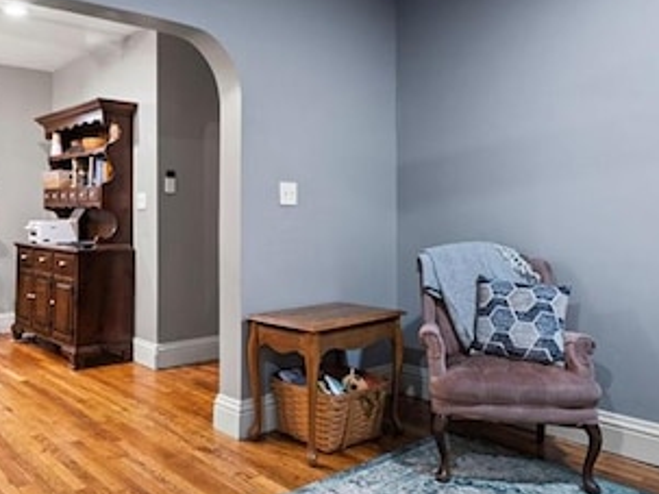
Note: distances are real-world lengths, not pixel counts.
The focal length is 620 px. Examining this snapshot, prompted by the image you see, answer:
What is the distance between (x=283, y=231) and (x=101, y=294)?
194 centimetres

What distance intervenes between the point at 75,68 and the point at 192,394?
132 inches

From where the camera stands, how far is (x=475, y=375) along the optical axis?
2.75 meters

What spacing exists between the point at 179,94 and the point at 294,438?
2.71 m

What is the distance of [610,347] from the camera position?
3307 mm

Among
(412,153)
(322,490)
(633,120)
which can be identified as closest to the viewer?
(322,490)

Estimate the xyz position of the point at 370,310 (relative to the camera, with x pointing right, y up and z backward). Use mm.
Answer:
(195, -325, -3461)

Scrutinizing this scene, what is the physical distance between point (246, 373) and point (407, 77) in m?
2.10

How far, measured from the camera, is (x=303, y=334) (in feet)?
9.68

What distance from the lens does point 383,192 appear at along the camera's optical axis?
4023mm

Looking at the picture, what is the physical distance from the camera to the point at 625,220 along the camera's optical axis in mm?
3222

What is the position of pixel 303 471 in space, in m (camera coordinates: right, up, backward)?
(-0.14, -0.98, -2.87)

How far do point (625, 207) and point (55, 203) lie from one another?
13.9ft

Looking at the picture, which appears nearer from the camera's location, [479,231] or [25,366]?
[479,231]

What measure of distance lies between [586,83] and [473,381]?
163 cm

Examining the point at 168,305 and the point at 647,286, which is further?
the point at 168,305

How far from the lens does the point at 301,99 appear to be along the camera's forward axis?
345 centimetres

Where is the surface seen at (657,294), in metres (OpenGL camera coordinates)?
(1.46, -0.20, -3.16)

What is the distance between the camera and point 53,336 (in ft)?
15.2

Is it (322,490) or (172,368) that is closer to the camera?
(322,490)

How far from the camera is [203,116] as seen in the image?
4.78m

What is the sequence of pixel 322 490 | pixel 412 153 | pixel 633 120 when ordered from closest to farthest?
pixel 322 490 → pixel 633 120 → pixel 412 153

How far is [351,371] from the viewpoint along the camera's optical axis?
11.1ft
